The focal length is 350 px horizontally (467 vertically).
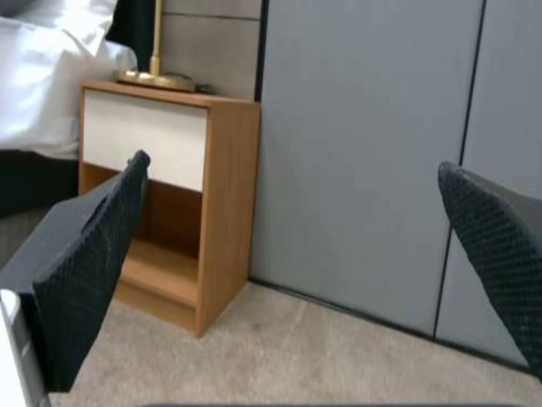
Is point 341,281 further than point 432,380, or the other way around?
point 341,281

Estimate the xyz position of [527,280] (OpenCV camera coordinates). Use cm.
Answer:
(6.1, 1.4, 8.4)

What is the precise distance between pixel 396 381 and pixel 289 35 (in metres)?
0.72

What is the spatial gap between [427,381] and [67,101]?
99.1 centimetres

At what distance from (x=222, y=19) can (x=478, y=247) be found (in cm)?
102.9

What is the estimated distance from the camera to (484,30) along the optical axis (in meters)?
0.84

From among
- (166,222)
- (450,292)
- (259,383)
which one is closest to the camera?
(259,383)

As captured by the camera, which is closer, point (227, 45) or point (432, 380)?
point (432, 380)

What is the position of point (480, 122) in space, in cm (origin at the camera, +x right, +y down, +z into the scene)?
(52.0, -15.0, 87.0)

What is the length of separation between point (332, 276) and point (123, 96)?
675 mm

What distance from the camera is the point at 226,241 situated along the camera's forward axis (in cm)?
92.8

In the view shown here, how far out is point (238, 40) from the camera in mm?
1017

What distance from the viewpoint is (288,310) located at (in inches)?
40.43

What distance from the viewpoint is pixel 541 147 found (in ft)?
2.73

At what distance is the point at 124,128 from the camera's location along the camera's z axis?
833 millimetres

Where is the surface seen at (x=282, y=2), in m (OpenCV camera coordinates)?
(0.030, -0.426, 0.981)

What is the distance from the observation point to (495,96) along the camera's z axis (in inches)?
33.59

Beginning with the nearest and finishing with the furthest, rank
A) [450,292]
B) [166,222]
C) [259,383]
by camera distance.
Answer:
[259,383] → [450,292] → [166,222]

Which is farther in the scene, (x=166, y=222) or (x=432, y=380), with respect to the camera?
(x=166, y=222)

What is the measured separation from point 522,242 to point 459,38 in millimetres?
932

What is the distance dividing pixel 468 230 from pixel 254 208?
1006 mm

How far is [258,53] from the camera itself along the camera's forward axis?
1.01 meters

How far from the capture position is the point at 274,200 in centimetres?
108.0
